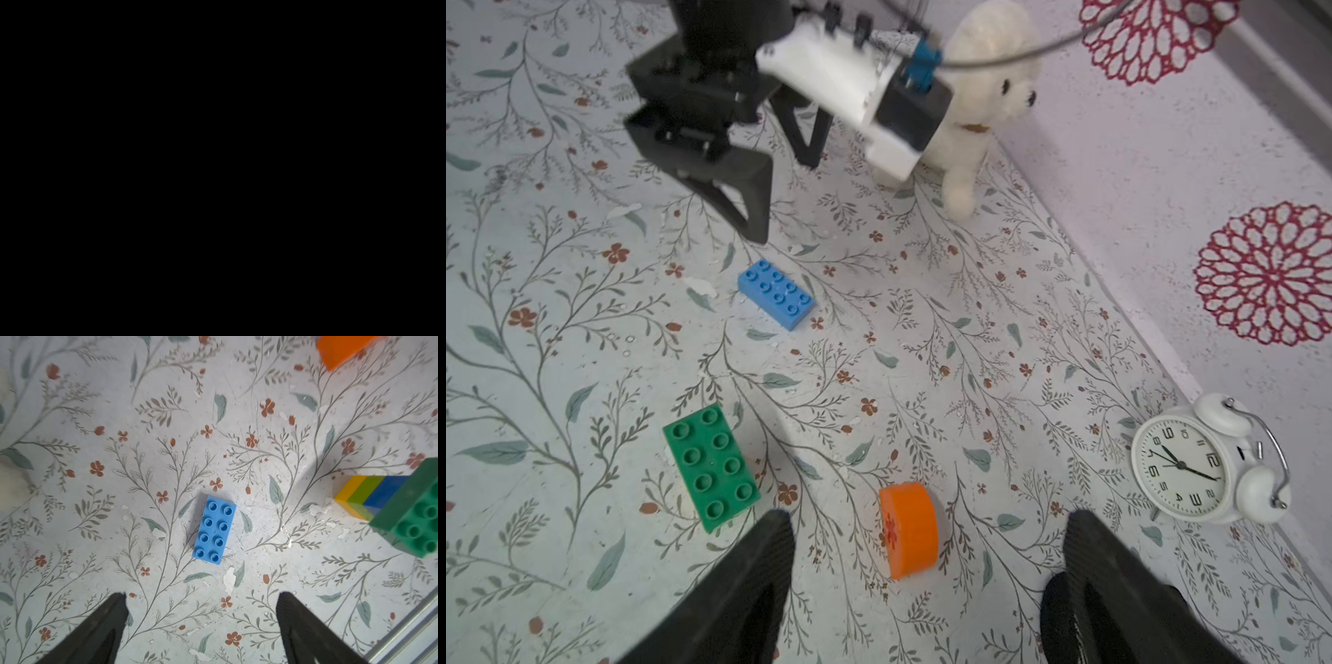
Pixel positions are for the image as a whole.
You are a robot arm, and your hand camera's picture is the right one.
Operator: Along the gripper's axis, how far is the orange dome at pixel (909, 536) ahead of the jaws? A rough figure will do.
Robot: 13cm forward.
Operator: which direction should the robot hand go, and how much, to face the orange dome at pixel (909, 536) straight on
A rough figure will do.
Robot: Shift it 2cm left and 18cm down.
